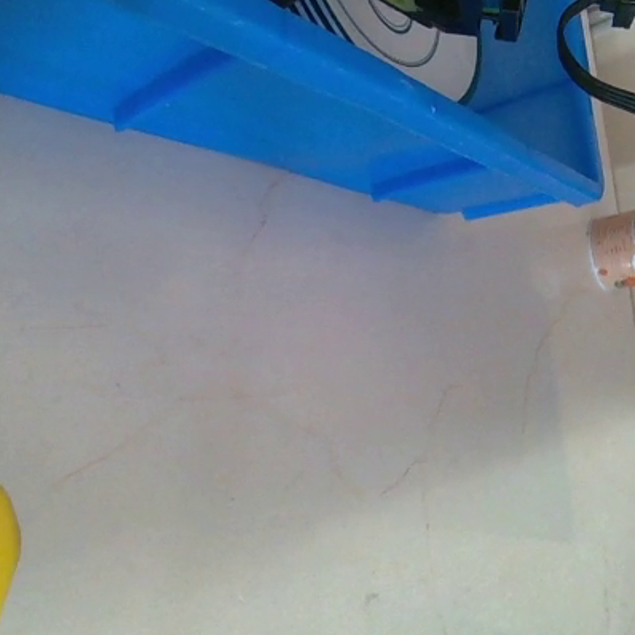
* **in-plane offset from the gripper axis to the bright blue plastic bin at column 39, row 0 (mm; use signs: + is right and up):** (-69, 68)
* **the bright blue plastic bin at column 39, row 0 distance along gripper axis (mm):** 93
